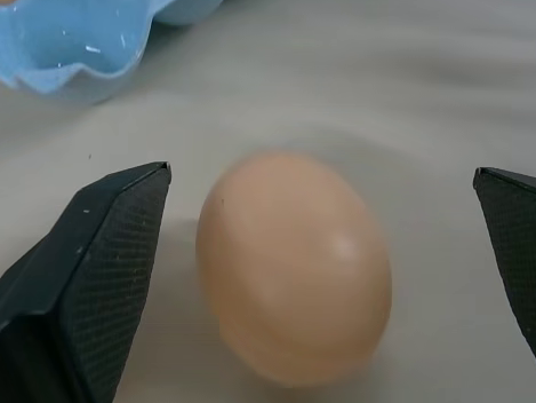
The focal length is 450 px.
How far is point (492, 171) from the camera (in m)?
0.098
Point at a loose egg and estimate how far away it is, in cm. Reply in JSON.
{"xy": [296, 266], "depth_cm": 8.4}
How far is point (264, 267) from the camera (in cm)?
8.4
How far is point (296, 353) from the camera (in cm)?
8.1
